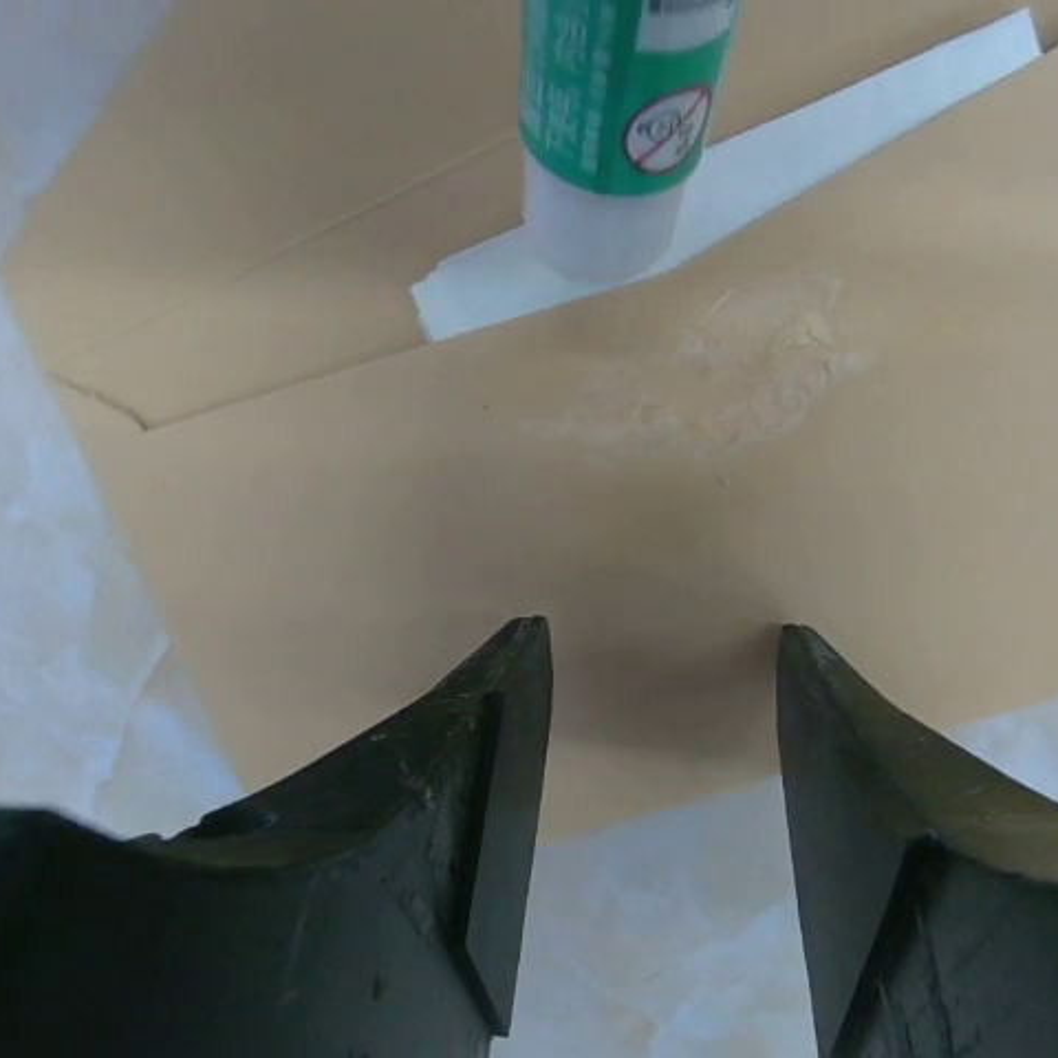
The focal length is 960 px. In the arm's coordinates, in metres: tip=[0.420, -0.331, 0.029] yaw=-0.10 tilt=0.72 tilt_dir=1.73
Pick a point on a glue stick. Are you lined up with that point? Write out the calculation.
Glue stick: pixel (624, 56)
Going straight down, the gripper lands at: (667, 639)
Offset right in the picture ≈ 0.010 m (as if seen from straight overhead; perspective puts the point's pixel left of the landing spot)
Offset up in the picture ≈ 0.070 m
Picture right, in the arm's axes = (cos(yaw), sin(yaw)) = (cos(-0.10), sin(-0.10)) = (0.995, -0.100)
Picture up, in the arm's axes = (-sin(yaw), cos(yaw)) = (0.100, 0.995)
Move = offset right · picture right + offset up · picture up = 0.010 · (0.995, -0.100) + 0.070 · (0.100, 0.995) = (0.017, 0.069) m
Goal = tip + move = (0.420, -0.331) + (0.017, 0.069) = (0.437, -0.262) m
Length of the move = √(0.017² + 0.069²) = 0.071 m
Lined up (within 0.02 m)? 0.071 ≥ 0.02, so no
